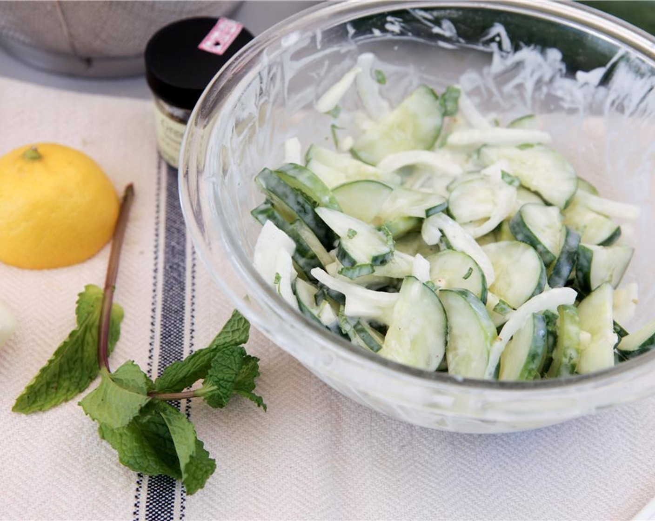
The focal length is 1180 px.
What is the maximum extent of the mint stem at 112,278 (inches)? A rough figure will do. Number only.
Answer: 3
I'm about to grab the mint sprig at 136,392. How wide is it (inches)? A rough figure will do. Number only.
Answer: 3
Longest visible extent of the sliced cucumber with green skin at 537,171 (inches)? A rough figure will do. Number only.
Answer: 2
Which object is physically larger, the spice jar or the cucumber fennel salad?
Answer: cucumber fennel salad
